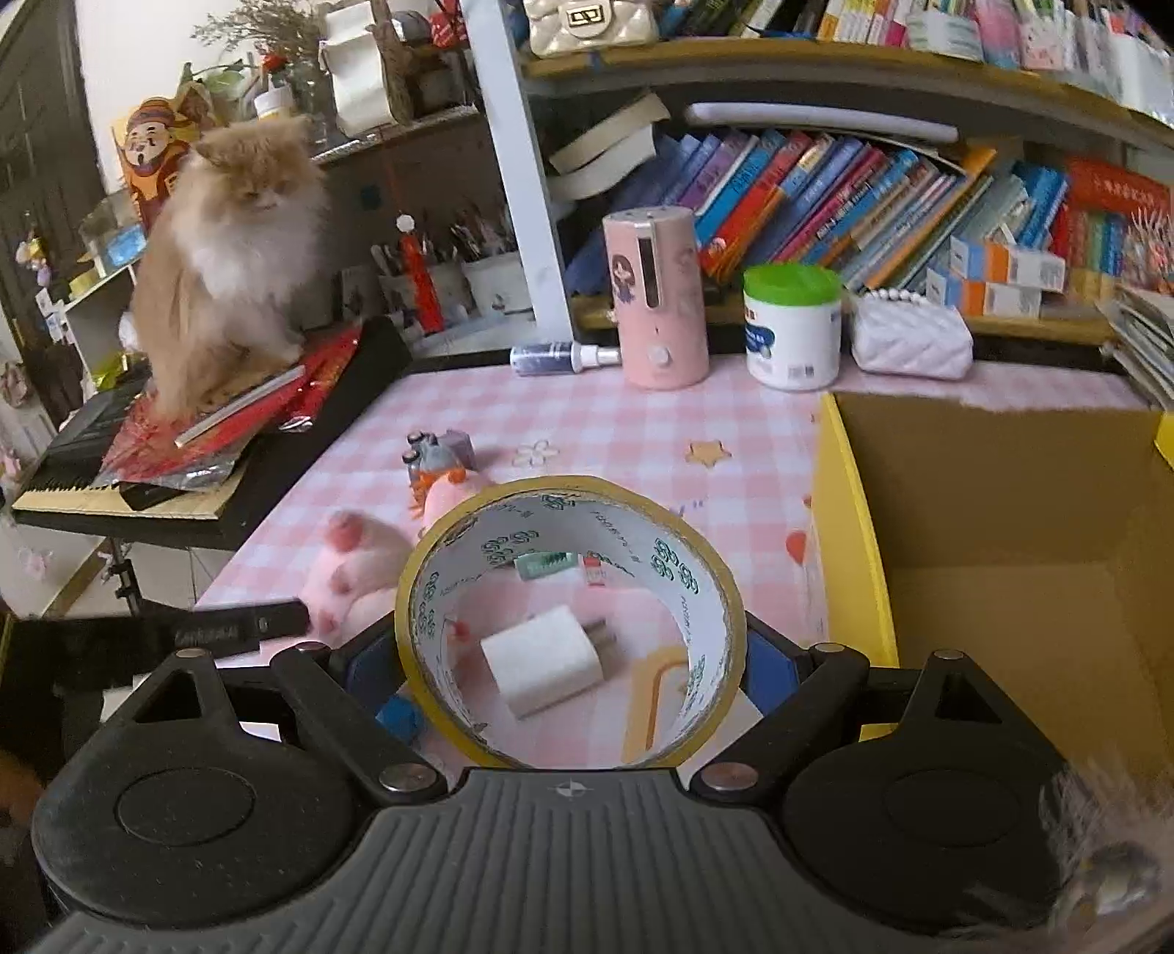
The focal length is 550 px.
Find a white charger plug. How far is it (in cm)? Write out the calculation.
Pixel: (544, 661)
Opposite edges: (535, 615), (570, 696)
Span in the image = √((570 − 535)² + (696 − 615)²) = 88 px
True span ≈ 4.6 cm
Depth = focal length × true span ÷ span in the image = 550 × 4.6 ÷ 88 = 28.8 cm
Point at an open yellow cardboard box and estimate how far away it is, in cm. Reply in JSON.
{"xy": [1028, 588], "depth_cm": 24.2}
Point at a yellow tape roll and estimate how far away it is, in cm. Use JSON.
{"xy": [569, 500], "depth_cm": 13.5}
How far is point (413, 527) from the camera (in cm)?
41.0
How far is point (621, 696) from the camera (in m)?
0.264
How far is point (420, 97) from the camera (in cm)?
51.9
